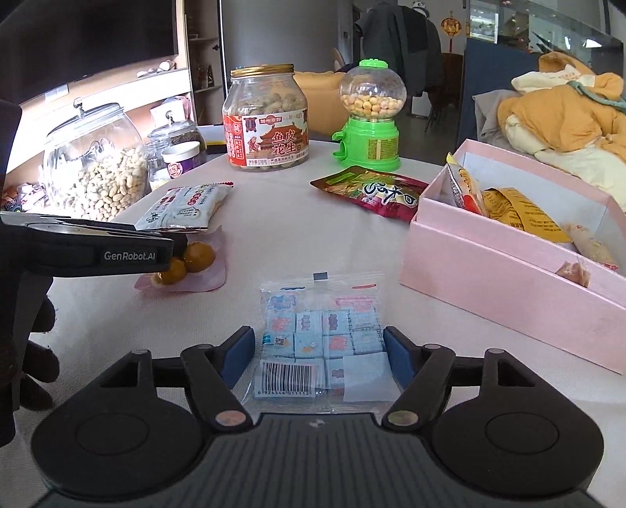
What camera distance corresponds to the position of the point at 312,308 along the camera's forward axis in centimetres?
15.0

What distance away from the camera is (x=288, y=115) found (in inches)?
13.21

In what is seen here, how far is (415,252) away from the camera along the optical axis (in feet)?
0.581

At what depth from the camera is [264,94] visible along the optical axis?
1.054 ft

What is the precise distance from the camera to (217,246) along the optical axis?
239mm

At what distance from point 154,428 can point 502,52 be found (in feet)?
5.548

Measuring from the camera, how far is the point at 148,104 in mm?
1629

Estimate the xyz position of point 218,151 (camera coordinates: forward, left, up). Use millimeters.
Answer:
(846, 317, 363)

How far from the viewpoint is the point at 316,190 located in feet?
1.034

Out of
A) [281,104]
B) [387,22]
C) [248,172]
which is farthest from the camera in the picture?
[387,22]

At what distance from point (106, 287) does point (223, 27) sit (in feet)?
9.017

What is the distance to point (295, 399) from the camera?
0.117m

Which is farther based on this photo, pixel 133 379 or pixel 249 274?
pixel 249 274

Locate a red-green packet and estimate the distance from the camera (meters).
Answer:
(372, 192), 0.280 meters

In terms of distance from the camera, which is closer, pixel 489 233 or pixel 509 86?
pixel 489 233

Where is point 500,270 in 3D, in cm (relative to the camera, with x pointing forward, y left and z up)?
(14.6, -10.7, -0.4)

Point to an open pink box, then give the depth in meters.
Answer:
(489, 270), 0.151 meters

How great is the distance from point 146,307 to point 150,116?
86.21 inches

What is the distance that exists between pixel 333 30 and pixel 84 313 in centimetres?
528.8
